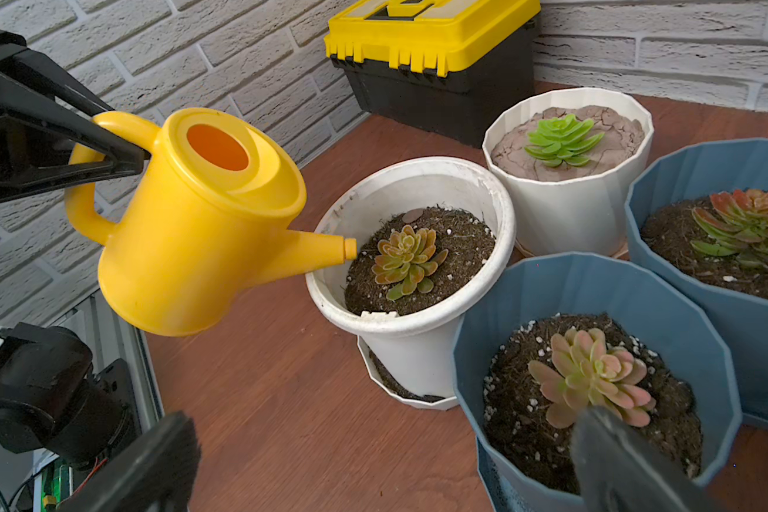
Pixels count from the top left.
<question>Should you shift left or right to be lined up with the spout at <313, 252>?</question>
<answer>Left, as far as I can tell.</answer>
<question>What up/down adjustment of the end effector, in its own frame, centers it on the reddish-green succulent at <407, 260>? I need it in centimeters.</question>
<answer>You'd move 9.2 centimeters down.</answer>
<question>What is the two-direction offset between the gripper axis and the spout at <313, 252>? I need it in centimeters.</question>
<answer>It's 5.5 centimeters left and 6.4 centimeters down.</answer>
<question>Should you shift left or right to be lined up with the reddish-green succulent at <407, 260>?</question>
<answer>Right, as far as I can tell.</answer>
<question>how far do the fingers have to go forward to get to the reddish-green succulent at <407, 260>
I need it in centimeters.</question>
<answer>20.8 centimeters ahead.</answer>
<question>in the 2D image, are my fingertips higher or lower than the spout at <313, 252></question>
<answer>In the 2D image, the fingertips appear lower than the spout at <313, 252>.</answer>
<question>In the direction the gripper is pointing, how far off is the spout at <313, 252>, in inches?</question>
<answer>Something like 6.9 inches.</answer>
